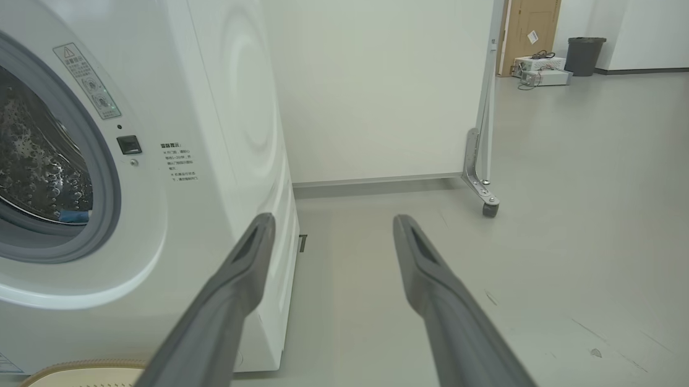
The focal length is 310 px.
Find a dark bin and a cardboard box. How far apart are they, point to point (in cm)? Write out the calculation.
Dark bin: at (582, 56), depth ≈ 223.3 cm
Cardboard box: at (530, 29), depth ≈ 237.6 cm
Gap across the image ≈ 41.7 cm
Depth gap = 237.6 - 223.3 = 14.3 cm
Total distance = √(gap across the image² + depth gap²) = √(41.7² + 14.3²) = 44.1 cm
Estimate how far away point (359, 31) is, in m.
0.762
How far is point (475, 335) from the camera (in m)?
0.065
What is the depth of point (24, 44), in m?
0.271
